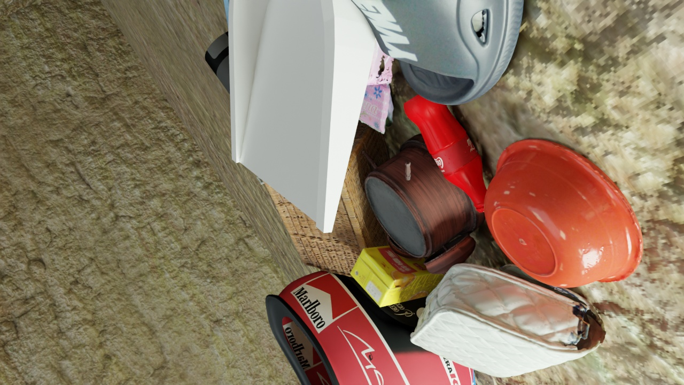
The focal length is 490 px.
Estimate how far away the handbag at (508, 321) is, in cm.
49.7
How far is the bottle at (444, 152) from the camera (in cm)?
43.4
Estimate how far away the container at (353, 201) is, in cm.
60.7
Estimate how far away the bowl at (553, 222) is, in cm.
37.6
